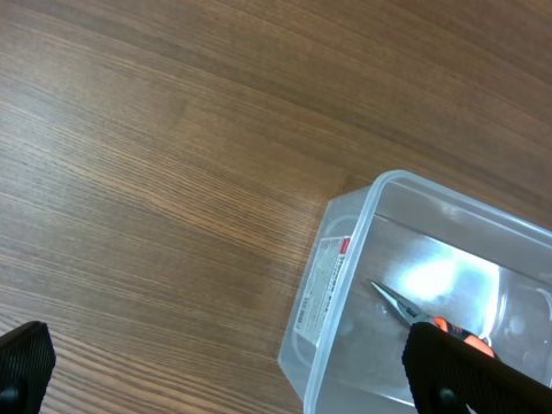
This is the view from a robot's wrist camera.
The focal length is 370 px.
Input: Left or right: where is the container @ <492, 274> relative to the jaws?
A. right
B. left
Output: A
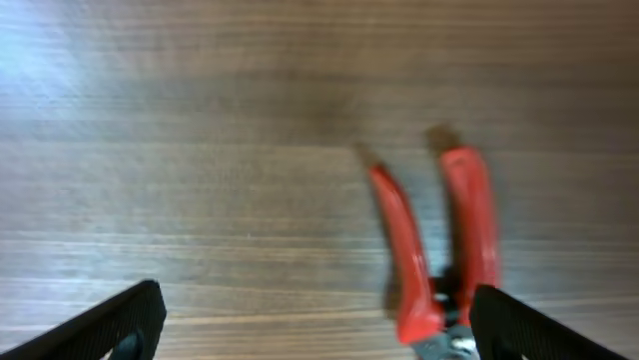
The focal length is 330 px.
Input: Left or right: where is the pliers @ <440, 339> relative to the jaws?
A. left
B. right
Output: B
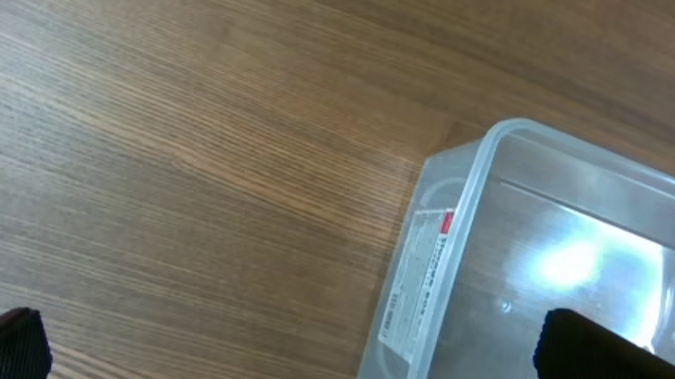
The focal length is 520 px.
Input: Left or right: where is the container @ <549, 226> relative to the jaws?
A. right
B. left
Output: A
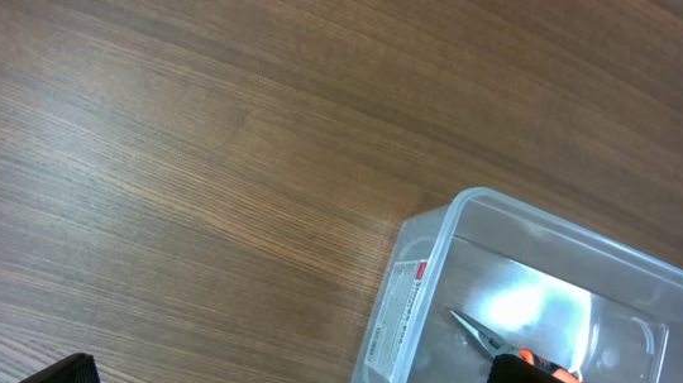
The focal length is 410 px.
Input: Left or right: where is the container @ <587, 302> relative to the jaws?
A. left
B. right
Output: B
